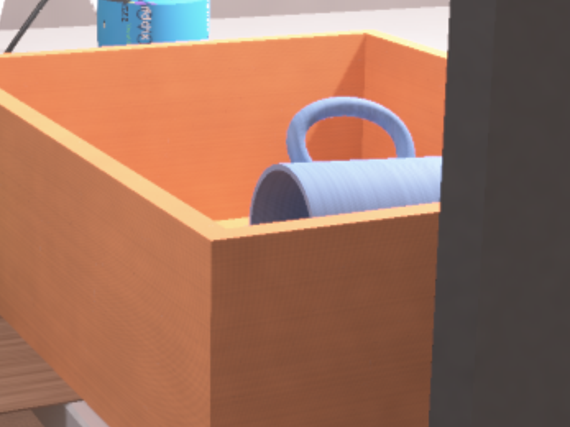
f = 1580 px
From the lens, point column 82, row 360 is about 74 cm away.
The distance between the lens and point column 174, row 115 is 100 cm.
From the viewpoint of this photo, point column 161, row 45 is 99 cm away.
